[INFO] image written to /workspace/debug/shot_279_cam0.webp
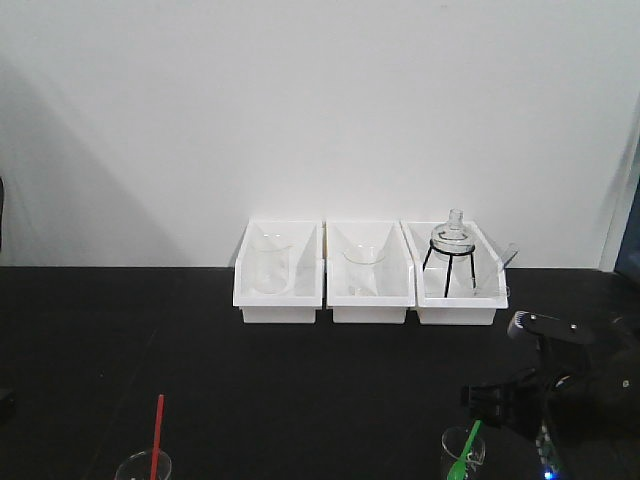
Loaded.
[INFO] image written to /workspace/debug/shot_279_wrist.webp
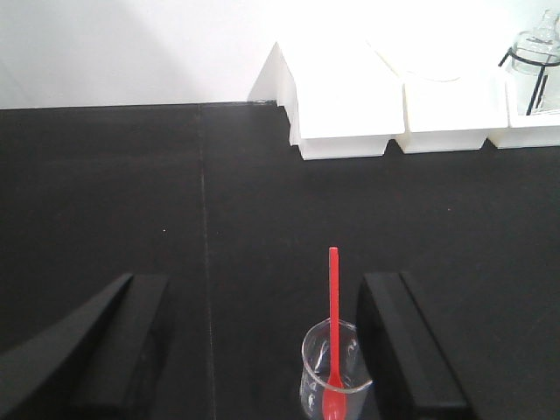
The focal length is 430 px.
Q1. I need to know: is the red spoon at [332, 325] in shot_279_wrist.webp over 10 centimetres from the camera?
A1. Yes.

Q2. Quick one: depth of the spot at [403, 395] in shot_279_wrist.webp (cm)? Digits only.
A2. 8.0

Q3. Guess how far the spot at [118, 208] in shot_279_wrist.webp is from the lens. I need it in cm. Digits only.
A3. 55.3

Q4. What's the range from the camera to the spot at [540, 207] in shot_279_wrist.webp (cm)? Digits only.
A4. 58.3

